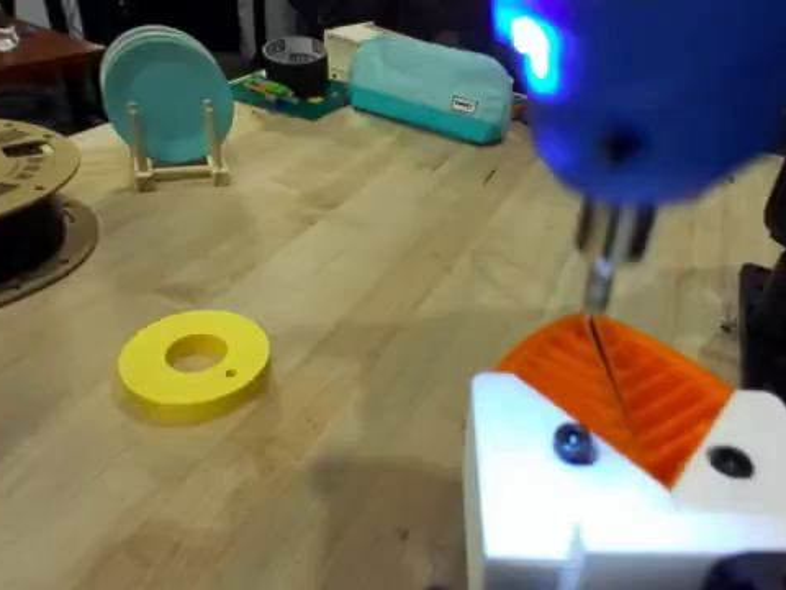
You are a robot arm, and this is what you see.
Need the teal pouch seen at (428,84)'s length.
8.6 inches
